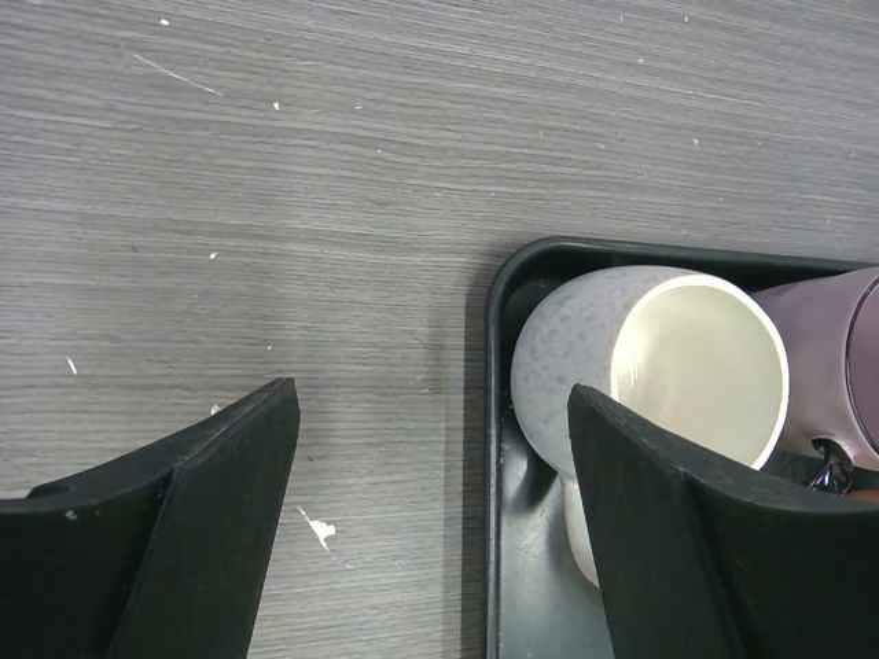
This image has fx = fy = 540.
How far should the hand move laterally to line up with the black tray near (544, 607)?
0.053m to the right

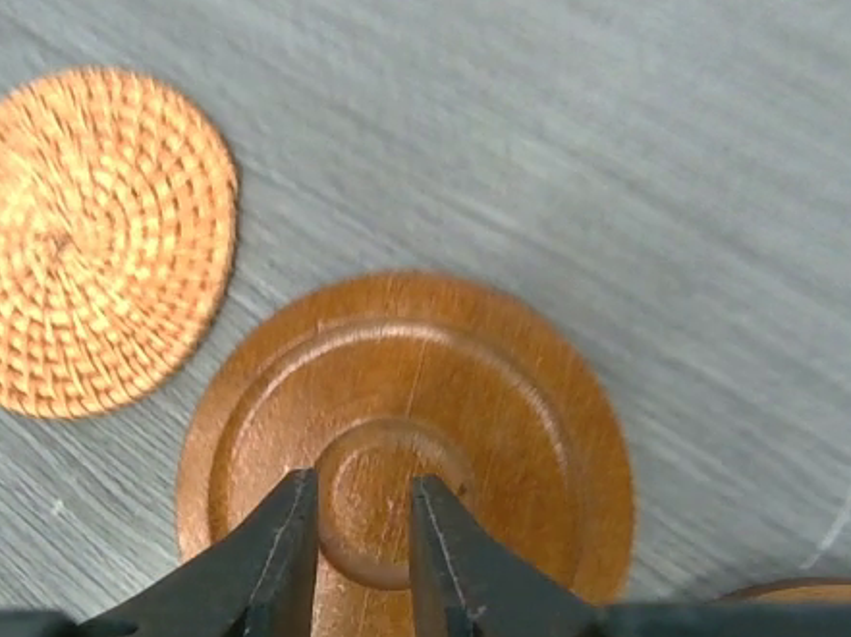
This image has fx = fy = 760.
How far should the hand move laterally to line up with the round brown wooden coaster near (388, 379)?
0.006m to the right

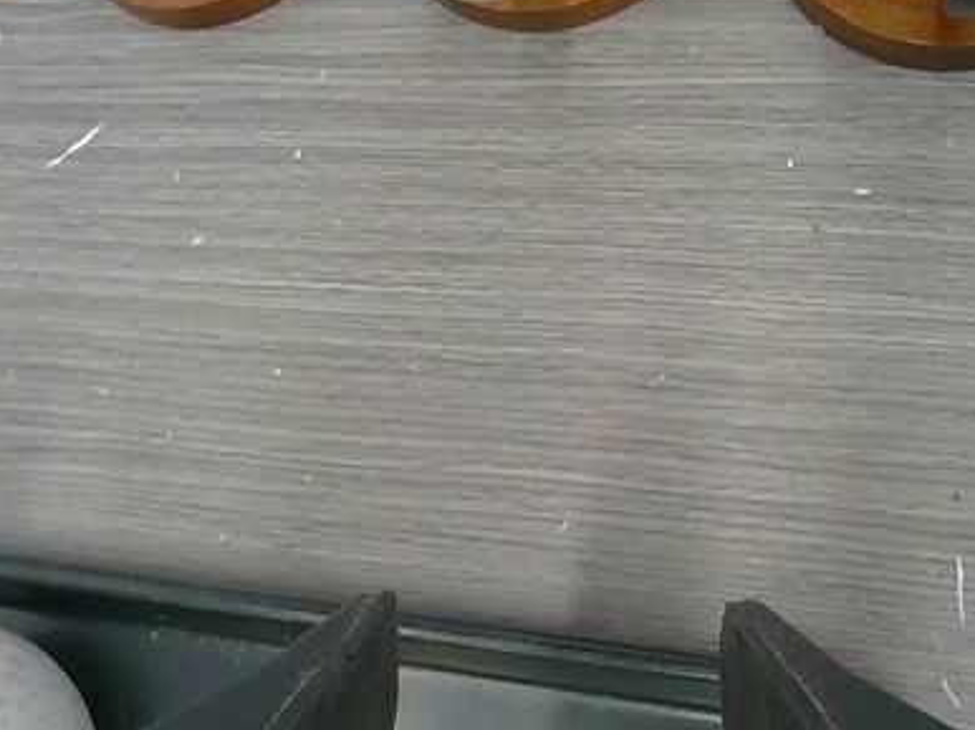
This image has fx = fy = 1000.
How far should the hand move laterally to line up with the brown coaster near (882, 11)?
0.086m to the right

